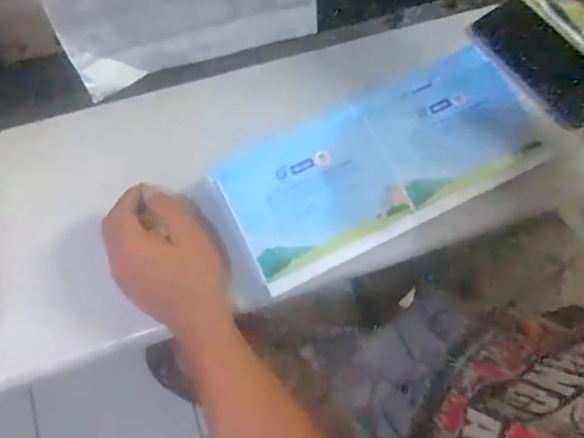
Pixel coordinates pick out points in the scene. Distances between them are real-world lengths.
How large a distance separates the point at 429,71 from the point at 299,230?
21.4cm

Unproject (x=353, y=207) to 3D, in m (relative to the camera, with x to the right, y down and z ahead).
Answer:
(0.055, -0.011, 0.476)

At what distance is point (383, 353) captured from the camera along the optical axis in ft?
1.825

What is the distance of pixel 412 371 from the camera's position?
539 mm

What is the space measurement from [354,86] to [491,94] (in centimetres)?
14.3

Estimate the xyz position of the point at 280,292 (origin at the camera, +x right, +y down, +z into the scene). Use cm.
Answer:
(-1.0, 6.4, 45.9)

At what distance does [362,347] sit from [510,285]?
0.552 feet

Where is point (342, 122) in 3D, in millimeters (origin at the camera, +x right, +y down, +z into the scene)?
(48, -93, 505)

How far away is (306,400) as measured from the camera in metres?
0.540

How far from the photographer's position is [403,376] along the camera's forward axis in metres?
0.539

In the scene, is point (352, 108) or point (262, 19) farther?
point (262, 19)

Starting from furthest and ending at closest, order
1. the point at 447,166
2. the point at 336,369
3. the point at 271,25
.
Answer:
the point at 271,25, the point at 336,369, the point at 447,166

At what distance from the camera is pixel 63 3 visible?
51.7 cm

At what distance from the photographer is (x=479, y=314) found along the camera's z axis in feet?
1.790

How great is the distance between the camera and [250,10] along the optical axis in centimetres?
59.3

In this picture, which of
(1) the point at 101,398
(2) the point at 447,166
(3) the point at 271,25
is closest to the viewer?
(2) the point at 447,166

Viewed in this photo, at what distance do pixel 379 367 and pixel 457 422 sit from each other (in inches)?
4.81

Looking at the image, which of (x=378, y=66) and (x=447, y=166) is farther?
(x=378, y=66)

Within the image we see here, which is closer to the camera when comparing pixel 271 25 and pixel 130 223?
pixel 130 223

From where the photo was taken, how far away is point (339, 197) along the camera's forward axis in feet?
1.562

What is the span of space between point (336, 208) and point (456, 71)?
0.641 ft

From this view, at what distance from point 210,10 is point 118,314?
0.340 meters

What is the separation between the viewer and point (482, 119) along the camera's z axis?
520mm
